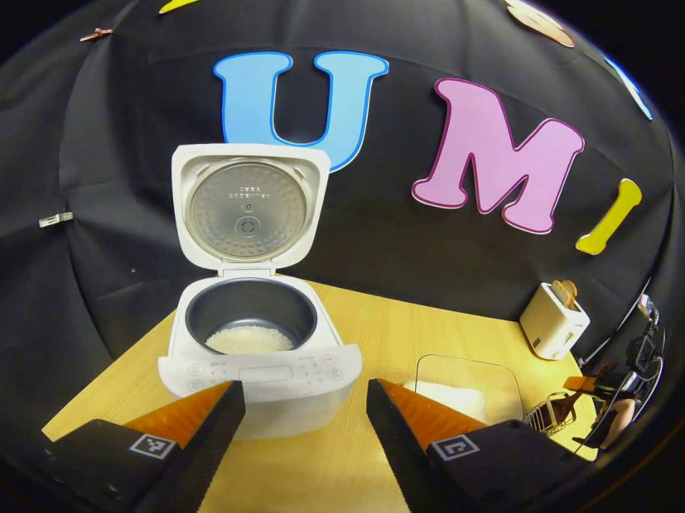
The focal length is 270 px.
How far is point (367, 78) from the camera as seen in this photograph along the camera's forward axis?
372 millimetres

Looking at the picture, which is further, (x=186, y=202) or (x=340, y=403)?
(x=186, y=202)

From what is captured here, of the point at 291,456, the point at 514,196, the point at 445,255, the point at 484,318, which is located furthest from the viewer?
the point at 484,318

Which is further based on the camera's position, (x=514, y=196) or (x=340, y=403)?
(x=514, y=196)

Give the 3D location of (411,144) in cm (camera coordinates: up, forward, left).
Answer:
(23.8, 44.7, -13.4)

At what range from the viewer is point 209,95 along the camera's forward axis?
15.85 inches

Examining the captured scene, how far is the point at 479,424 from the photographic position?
0.080 m

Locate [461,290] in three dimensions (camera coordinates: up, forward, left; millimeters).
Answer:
(-100, 660, -324)

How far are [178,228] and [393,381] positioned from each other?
1.662 ft

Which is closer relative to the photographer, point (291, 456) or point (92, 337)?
point (291, 456)

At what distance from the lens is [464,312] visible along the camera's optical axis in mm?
710

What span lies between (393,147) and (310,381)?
45.2 cm

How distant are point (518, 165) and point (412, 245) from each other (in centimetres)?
32.0

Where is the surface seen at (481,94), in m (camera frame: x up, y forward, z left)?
(0.336, 0.350, -0.268)

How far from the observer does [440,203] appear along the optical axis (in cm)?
51.5

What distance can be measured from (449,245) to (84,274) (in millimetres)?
977

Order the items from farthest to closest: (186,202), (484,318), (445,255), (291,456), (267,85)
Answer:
(484,318) → (445,255) → (267,85) → (186,202) → (291,456)

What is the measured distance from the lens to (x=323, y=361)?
263 millimetres

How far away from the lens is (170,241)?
66.4 cm

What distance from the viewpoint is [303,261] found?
0.675m

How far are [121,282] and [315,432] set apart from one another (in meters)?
0.727

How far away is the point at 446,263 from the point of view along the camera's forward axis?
61.4 centimetres

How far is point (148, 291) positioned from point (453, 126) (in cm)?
96.5
